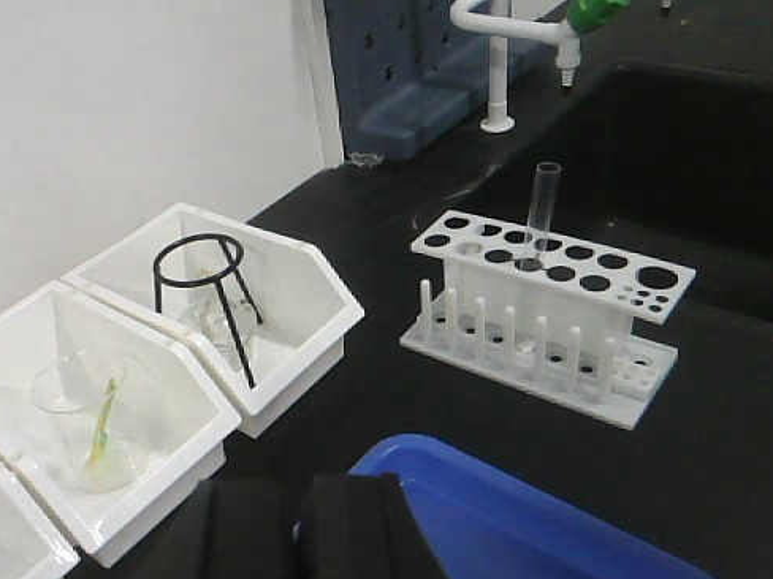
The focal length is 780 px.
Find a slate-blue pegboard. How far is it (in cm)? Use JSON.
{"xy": [411, 70], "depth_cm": 107.2}
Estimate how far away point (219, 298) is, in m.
0.65
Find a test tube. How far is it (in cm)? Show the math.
Location: (547, 170)
Edges: (527, 271), (550, 162)
Size in the image = sqrt((550 - 527)^2 + (271 - 162)^2) = 111 px
Real size: about 9.1 cm
Distance = focal length * real size / size in the image = 780 * 9.1 / 111 = 63.9 cm
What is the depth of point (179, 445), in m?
0.65
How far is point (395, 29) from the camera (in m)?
1.02
